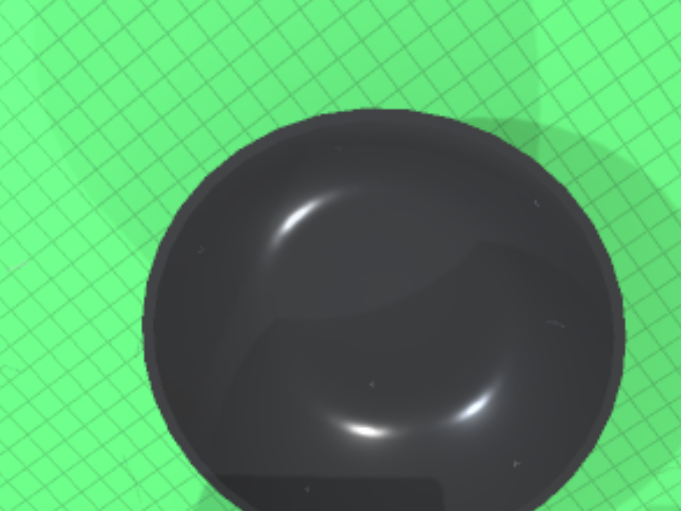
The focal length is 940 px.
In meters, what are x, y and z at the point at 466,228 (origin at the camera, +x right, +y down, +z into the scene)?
(0.035, -0.007, 0.257)

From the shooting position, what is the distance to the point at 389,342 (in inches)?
10.63

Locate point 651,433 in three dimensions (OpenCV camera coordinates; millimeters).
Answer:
(93, 53, 274)

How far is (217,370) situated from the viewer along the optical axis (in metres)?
0.264

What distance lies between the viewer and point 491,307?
26.4 centimetres

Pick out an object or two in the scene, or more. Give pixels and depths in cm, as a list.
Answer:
- bowl (384,333): 26.9 cm

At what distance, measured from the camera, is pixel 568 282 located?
0.800 feet

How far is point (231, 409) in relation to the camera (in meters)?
0.266

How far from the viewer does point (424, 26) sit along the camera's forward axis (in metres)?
0.246

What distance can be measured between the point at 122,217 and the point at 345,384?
0.079m

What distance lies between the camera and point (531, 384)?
260 mm

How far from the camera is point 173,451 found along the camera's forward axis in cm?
29.3
